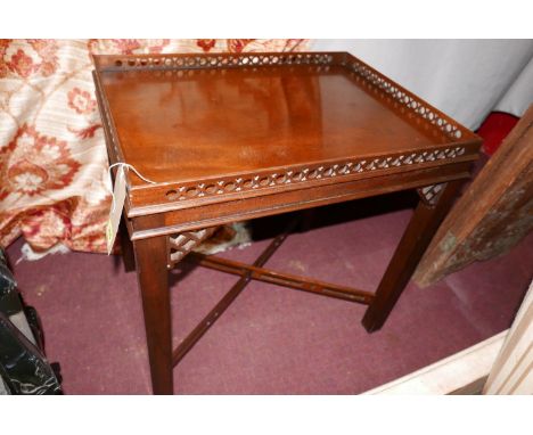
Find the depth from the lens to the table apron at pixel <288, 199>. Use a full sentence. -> Relative to the camera, the table apron at pixel <288, 199> sits at a depth of 80.0 centimeters.
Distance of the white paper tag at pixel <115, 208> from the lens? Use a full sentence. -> The camera sees the white paper tag at pixel <115, 208> at a depth of 72.2 centimeters.
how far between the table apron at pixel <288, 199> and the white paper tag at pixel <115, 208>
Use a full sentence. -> The distance separating the table apron at pixel <288, 199> and the white paper tag at pixel <115, 208> is roughly 26.2 centimeters.
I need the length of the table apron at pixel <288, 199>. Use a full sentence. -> Based on the photo, the length of the table apron at pixel <288, 199> is estimated at 53.6 centimeters.
